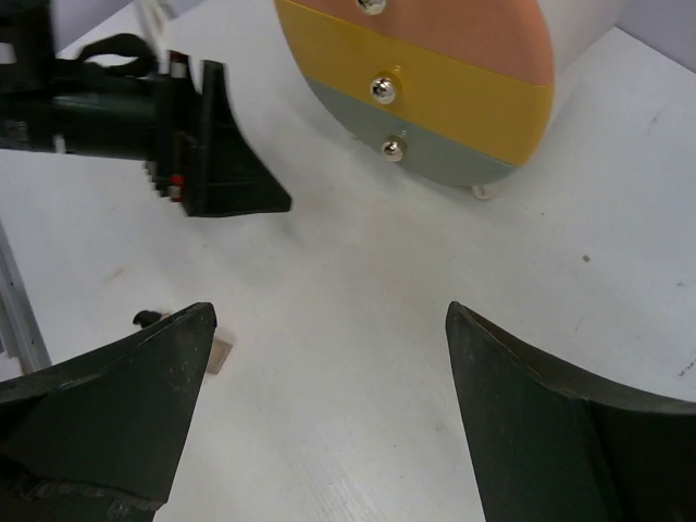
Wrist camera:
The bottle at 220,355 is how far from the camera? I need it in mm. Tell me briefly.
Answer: 401mm, roughly.
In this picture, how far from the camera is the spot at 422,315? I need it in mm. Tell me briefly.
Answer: That's 386mm.
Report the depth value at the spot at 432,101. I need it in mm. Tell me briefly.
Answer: Somewhere near 299mm.
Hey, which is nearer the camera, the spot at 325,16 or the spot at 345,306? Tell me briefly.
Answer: The spot at 325,16, it seems.
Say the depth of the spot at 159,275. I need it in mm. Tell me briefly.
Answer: 459mm or so.
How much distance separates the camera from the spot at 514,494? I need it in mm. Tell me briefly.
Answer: The camera is 92mm from the spot at 514,494.
